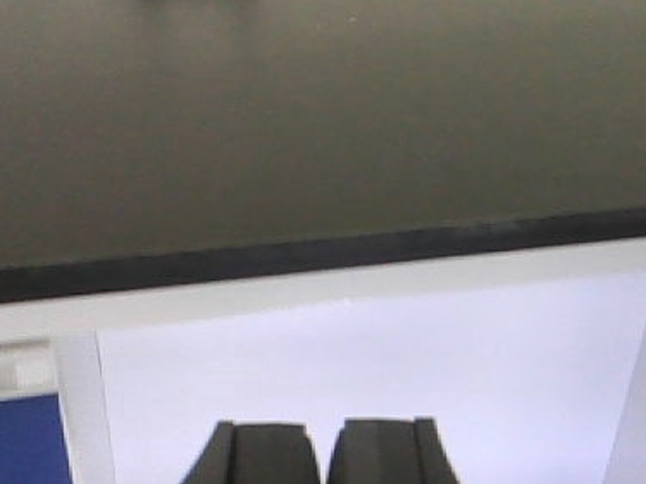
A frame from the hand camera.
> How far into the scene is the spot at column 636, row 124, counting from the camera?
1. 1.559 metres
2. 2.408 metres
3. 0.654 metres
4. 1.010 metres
3
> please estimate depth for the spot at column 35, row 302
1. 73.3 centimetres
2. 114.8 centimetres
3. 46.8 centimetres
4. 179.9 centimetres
3
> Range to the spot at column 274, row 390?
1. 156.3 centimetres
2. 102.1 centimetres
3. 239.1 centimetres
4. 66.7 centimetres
2
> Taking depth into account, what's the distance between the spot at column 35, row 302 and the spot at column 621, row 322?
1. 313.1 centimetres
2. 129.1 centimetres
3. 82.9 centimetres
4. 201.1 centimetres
3
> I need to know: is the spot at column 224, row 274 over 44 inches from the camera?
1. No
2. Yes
1
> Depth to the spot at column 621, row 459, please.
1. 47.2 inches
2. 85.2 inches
1
